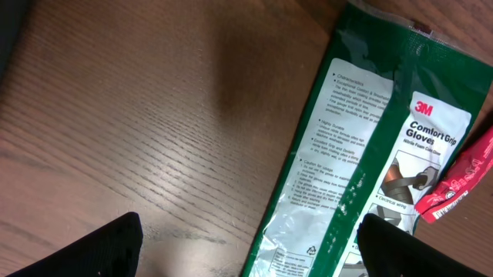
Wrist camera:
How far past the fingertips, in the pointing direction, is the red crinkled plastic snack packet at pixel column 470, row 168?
It's 10.0 centimetres.
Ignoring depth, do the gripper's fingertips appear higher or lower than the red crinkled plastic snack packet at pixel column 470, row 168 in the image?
In the image, the gripper's fingertips appear lower than the red crinkled plastic snack packet at pixel column 470, row 168.
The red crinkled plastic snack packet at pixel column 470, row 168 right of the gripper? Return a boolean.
true
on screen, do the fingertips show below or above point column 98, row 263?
In the frame, the fingertips are above point column 98, row 263.
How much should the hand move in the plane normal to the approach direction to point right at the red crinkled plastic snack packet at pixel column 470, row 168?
It's 18.1 centimetres to the right and 3.9 centimetres down.
